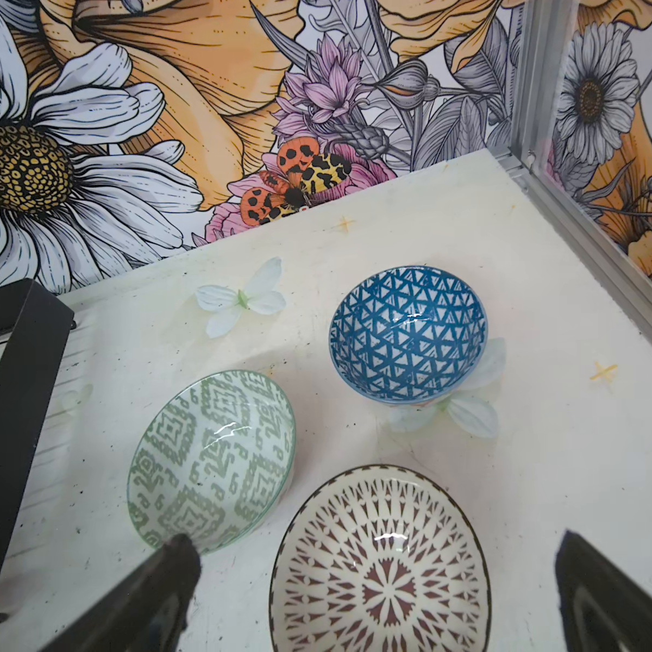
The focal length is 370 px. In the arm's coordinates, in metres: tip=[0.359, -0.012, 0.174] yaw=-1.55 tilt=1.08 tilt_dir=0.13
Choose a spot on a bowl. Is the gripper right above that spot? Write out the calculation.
Bowl: at (407, 327)
Where the gripper would land: (428, 586)
Gap right in the picture ≈ -0.004 m
Gap up in the picture ≈ 0.180 m
Picture right, in the arm's axes = (cos(yaw), sin(yaw)) = (cos(-1.55), sin(-1.55)) = (0.021, -1.000)
Picture up, in the arm's axes = (-sin(yaw), cos(yaw)) = (1.000, 0.021)
Move = gap right * picture right + gap up * picture up = -0.004 * (0.021, -1.000) + 0.180 * (1.000, 0.021) = (0.180, 0.008) m
Target = tip + move = (0.359, -0.012) + (0.180, 0.008) = (0.539, -0.004) m
Length of the move = sqrt(0.180^2 + 0.008^2) = 0.180 m
Lined up (within 0.02 m)? 0.180 >= 0.02, so no
